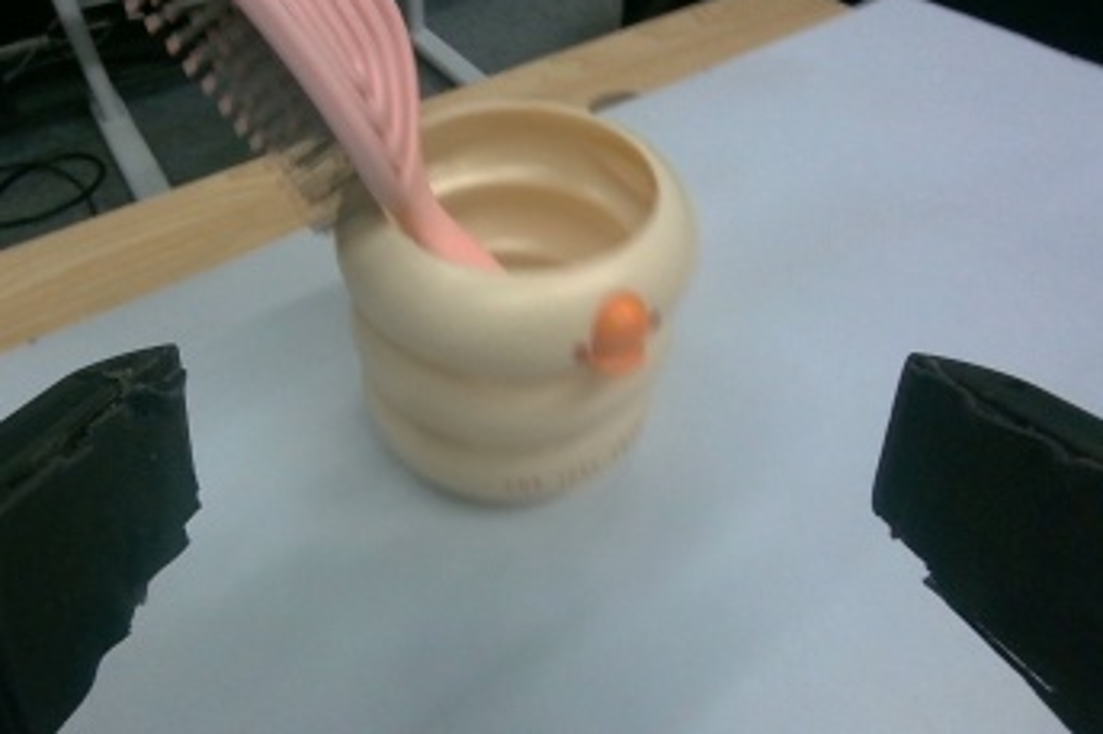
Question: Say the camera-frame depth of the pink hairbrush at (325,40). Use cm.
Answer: 15.9cm

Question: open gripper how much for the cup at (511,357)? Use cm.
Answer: 8.5cm

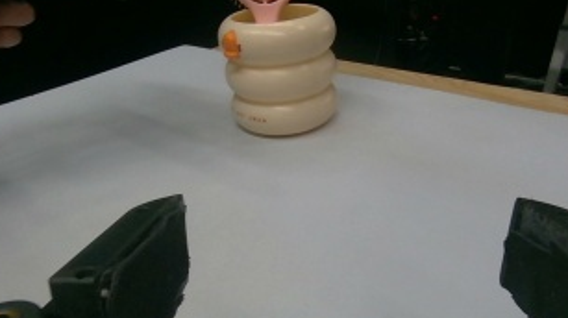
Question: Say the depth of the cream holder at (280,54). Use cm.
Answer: 32.2cm

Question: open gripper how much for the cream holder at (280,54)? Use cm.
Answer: 9.8cm

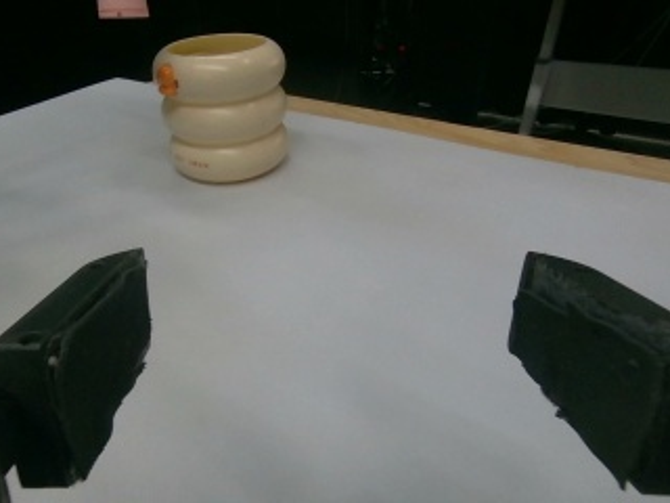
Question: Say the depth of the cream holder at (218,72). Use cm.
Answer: 31.9cm

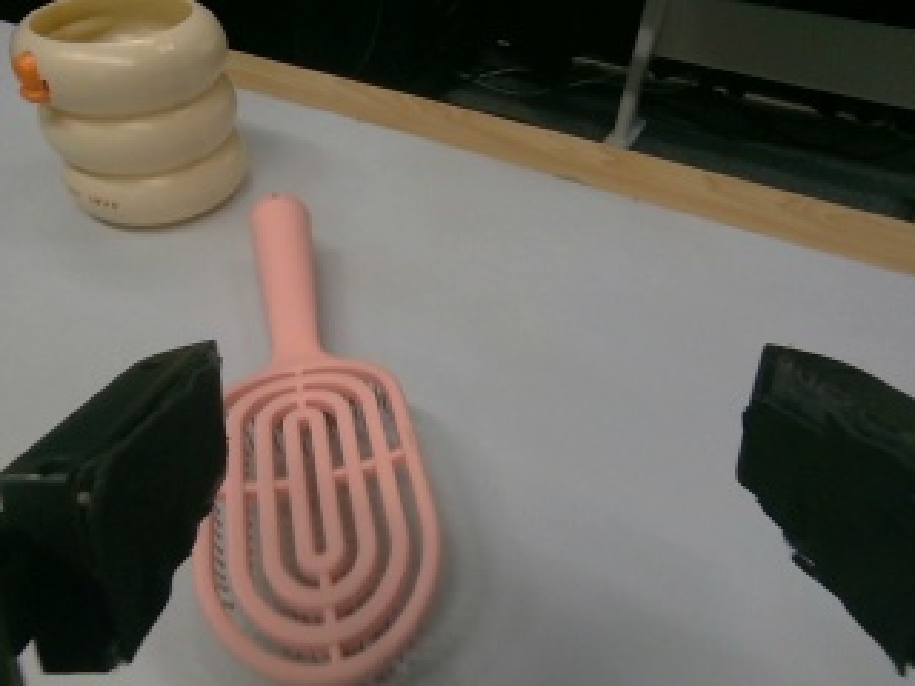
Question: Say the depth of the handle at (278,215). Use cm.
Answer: 29.9cm

